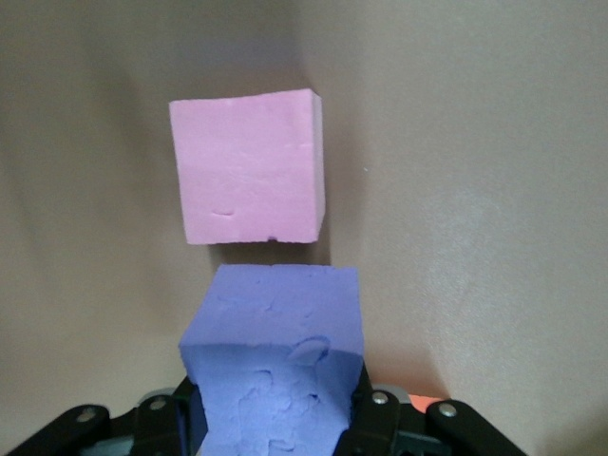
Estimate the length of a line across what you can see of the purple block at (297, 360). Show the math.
Real size ≈ 6.0 cm
Endpoints: (183, 360), (362, 360)
Apparent size = 362 − 183 = 179 px
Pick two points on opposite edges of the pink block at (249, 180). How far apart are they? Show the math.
Real size ≈ 6.0 cm
Endpoints: (245, 97), (252, 240)
Apparent size = √((252 − 245)² + (240 − 97)²) = 143 px
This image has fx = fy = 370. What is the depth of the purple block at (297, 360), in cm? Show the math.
Depth = focal length × real size / apparent size = 370 × 6.0 / 179 = 12.4 cm
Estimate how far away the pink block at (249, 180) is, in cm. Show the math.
Depth = focal length × real size / apparent size = 370 × 6.0 / 143 = 15.5 cm
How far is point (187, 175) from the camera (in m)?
0.16
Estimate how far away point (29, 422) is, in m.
0.30
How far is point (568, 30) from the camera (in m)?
0.17
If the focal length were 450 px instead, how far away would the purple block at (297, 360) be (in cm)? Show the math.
Depth = focal length × real size / apparent size = 450 × 6.0 / 179 = 15.1 cm
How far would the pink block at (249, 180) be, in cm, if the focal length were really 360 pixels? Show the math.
Depth = focal length × real size / apparent size = 360 × 6.0 / 143 = 15.1 cm
